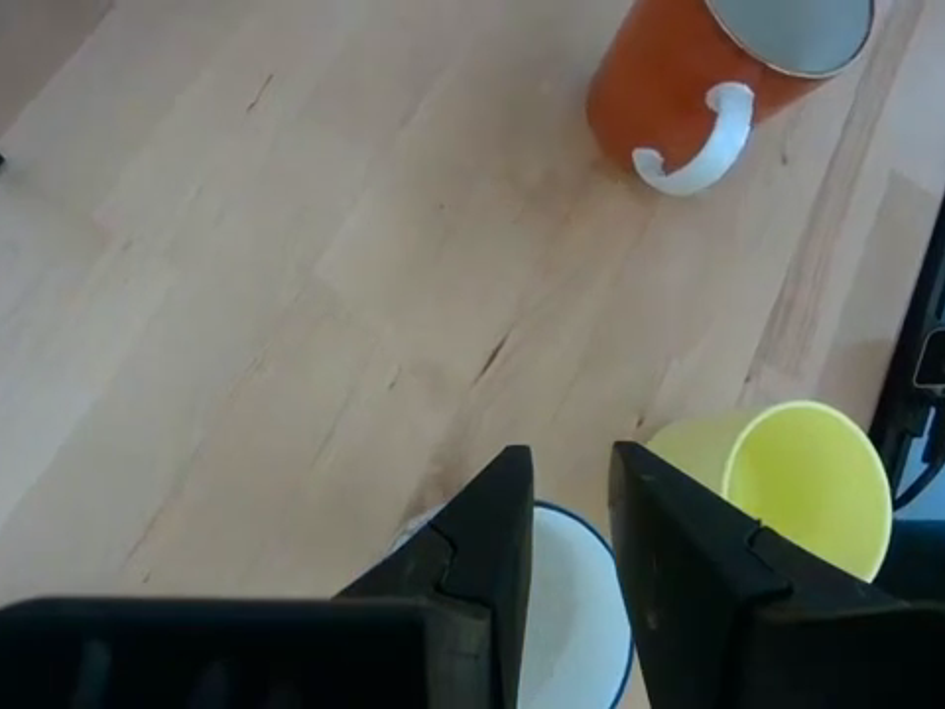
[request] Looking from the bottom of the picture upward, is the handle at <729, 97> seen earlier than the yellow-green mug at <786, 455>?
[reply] no
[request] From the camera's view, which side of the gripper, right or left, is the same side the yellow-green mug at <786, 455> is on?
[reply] right
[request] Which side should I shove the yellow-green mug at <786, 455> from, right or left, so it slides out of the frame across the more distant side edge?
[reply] right
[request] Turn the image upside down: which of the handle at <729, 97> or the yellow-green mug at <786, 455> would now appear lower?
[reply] the handle
